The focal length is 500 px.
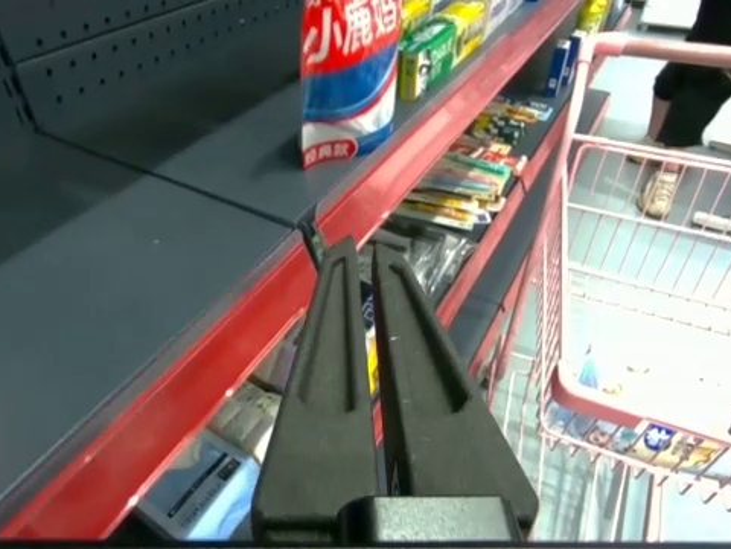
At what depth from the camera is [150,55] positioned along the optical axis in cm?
52.2

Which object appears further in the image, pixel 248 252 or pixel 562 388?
pixel 562 388

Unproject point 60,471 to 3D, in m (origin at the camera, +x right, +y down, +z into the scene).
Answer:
(-0.129, 0.083, 0.201)

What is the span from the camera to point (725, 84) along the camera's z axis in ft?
5.769

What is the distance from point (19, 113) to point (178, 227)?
9.53 inches

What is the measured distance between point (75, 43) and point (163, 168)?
19.4 centimetres

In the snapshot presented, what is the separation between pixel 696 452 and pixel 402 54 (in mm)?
466

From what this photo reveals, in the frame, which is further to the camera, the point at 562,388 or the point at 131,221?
the point at 562,388

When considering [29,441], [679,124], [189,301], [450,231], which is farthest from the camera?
[679,124]

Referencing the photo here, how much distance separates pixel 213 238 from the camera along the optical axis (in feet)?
1.015

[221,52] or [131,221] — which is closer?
[131,221]

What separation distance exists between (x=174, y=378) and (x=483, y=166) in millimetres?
967

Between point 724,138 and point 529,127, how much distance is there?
64.65 inches

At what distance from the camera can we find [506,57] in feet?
1.994

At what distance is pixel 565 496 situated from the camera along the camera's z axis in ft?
3.571

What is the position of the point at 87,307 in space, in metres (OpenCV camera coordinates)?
(-0.153, 0.018, 0.266)

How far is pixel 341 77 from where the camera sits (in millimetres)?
332

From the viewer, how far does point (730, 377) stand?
51.8cm

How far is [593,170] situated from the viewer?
6.563ft

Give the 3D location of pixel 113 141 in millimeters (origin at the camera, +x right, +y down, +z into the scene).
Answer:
(-213, -113, 411)

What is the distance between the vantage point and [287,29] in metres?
0.667

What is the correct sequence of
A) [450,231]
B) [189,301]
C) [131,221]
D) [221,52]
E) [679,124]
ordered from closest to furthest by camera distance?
[189,301]
[131,221]
[221,52]
[450,231]
[679,124]

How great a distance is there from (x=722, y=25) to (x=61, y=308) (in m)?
2.063
